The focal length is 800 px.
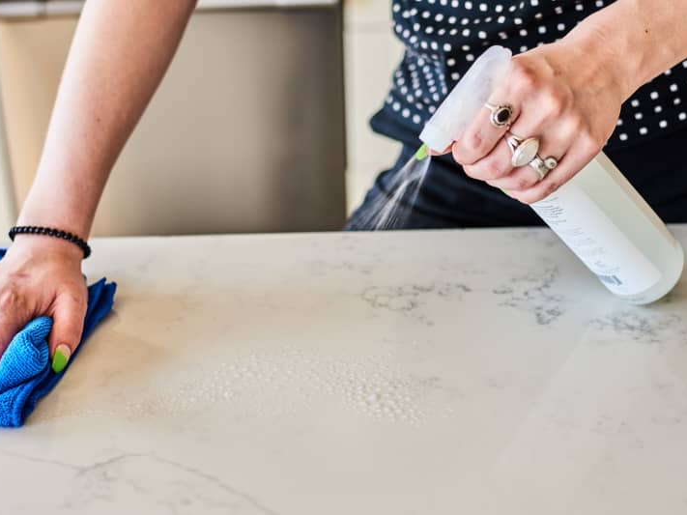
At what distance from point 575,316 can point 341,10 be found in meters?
1.15

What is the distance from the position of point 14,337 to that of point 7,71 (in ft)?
4.31

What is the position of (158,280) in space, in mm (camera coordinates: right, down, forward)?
(-170, 21, 736)

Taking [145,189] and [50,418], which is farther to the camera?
[145,189]

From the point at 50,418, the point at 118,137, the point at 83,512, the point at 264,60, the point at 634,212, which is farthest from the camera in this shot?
the point at 264,60

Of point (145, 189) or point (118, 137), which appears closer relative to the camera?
point (118, 137)

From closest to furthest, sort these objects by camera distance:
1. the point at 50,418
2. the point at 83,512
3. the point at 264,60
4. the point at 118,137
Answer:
the point at 83,512 → the point at 50,418 → the point at 118,137 → the point at 264,60

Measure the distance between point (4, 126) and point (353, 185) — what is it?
0.78m

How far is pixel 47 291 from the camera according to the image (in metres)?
0.65

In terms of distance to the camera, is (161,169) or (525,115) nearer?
(525,115)

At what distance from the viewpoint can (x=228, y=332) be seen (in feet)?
2.08

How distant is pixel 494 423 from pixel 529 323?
153 mm

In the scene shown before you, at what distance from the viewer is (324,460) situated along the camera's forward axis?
47cm

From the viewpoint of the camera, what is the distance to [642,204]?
634 mm

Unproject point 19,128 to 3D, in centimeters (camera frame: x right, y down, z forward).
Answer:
(-71, -29, 176)

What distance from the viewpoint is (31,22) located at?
1.68 m

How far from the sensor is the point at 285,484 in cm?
45

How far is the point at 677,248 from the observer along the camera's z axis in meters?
0.67

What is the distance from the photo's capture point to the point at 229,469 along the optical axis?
1.54ft

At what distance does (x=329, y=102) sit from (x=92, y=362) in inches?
47.0

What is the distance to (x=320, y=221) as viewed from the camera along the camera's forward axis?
1.83 meters

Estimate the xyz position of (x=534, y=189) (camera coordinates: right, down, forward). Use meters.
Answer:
(0.14, -0.05, 0.57)

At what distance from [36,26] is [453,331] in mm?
1391
